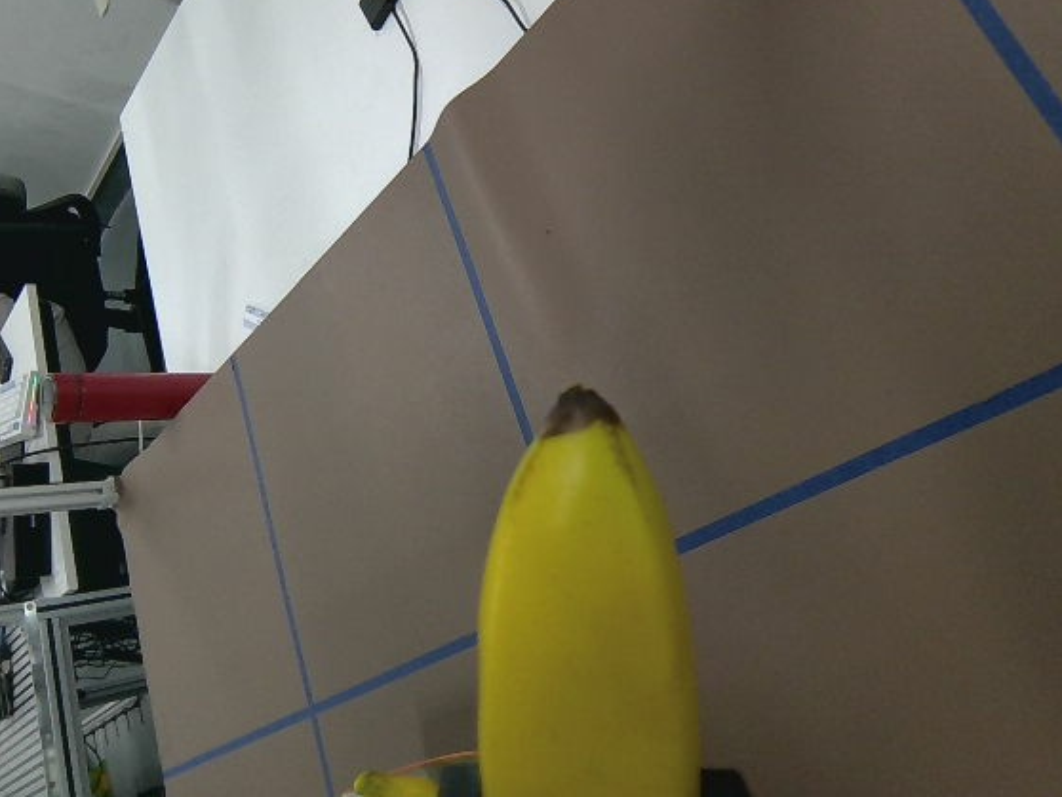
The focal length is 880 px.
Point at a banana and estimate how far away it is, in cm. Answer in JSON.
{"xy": [585, 640], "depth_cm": 13.1}
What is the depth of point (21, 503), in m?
1.166
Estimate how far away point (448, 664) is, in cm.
73.5
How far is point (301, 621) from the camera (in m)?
0.901
